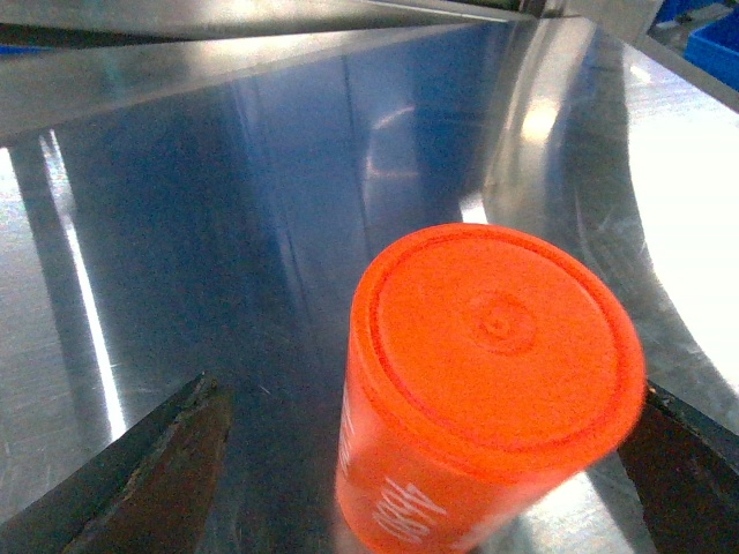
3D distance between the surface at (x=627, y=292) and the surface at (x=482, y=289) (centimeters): 15.1
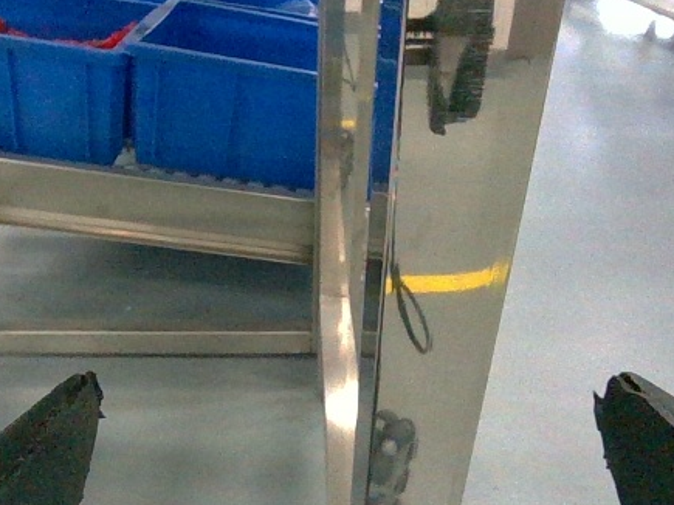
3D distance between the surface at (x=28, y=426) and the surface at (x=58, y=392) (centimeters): 0.9
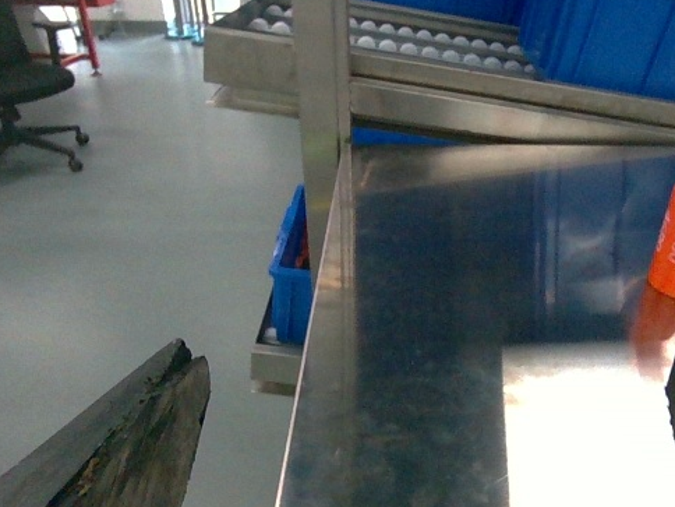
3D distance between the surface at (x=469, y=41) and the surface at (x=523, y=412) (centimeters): 94.4
